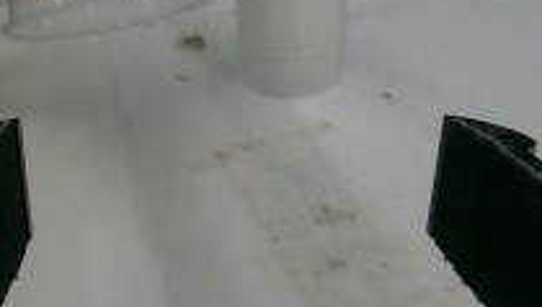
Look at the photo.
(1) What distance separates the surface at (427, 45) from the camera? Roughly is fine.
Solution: About 43 centimeters.
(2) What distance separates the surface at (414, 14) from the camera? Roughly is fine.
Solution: About 47 centimeters.
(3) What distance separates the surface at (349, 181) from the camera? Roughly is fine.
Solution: About 31 centimeters.
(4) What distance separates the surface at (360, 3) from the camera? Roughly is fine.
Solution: About 48 centimeters.
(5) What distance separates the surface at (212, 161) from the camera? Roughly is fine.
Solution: About 32 centimeters.
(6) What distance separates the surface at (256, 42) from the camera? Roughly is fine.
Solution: About 36 centimeters.
